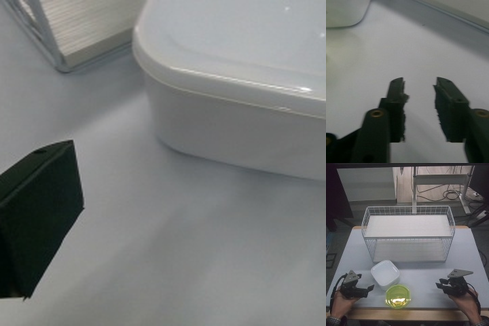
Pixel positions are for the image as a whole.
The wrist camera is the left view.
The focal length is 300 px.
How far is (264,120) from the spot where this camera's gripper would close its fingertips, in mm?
37

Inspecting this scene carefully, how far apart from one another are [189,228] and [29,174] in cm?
8.5

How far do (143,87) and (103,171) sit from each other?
0.216ft

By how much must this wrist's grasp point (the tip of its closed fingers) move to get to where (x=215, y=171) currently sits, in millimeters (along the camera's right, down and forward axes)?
(9, -2, 47)

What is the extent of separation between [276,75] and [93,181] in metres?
0.10

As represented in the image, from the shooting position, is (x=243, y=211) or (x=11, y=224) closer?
(x=11, y=224)

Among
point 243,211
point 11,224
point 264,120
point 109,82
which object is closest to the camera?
point 11,224

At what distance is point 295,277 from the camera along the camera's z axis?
0.13m

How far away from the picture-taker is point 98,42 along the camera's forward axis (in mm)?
197

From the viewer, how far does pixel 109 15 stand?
0.21 m

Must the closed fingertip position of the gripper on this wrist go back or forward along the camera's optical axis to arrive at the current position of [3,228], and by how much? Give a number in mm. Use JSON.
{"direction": "back", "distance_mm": 45}

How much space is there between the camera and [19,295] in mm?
72

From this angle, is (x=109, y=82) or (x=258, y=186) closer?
(x=258, y=186)

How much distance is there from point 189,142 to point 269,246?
6.4 cm

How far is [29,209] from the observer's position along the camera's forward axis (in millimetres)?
74

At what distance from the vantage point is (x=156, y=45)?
0.383 ft

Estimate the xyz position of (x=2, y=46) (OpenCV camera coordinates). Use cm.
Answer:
(-11.4, -8.3, 21.8)

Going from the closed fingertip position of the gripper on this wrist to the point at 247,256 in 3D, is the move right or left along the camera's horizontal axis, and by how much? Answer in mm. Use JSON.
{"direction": "right", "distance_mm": 19}

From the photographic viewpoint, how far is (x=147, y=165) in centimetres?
16.2

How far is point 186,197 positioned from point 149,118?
5.6 cm

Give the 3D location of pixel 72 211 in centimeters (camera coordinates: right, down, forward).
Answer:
(-2.8, 1.5, 9.5)

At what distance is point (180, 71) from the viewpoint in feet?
0.37

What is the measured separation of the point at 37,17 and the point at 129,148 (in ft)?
0.32

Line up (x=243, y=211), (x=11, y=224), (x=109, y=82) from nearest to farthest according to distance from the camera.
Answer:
(x=11, y=224) → (x=243, y=211) → (x=109, y=82)

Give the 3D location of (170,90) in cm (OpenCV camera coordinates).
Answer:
(0.3, -3.0, 12.3)

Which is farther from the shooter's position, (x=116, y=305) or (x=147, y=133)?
(x=147, y=133)

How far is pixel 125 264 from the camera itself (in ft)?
0.44
